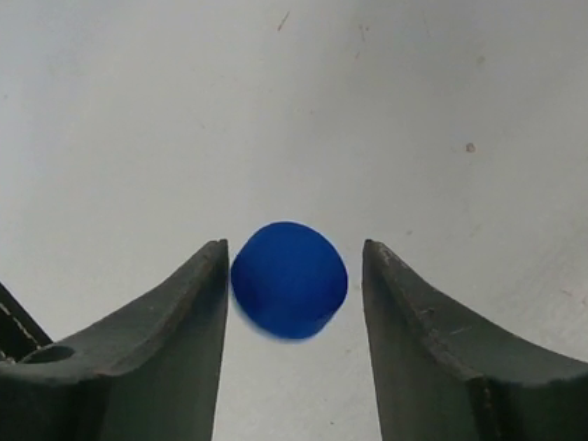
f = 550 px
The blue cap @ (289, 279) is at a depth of 0.152 m.
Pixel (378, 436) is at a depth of 0.275 m.
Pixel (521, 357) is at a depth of 0.073 m.
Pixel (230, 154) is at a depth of 0.277 m.
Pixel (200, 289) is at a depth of 0.113 m.
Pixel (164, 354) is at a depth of 0.085 m.
